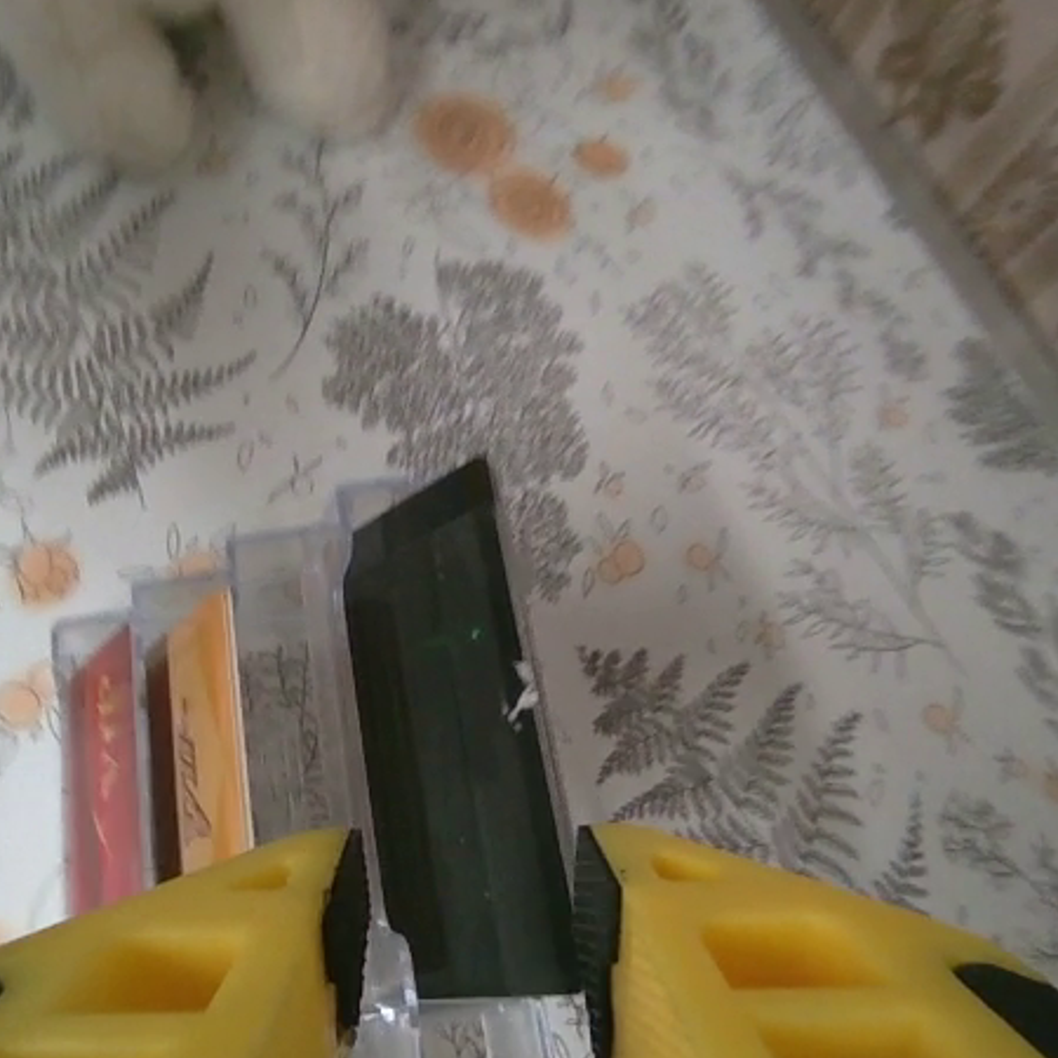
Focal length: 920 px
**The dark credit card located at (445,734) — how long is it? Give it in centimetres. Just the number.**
9.1

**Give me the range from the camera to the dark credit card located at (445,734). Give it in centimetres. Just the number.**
16.4

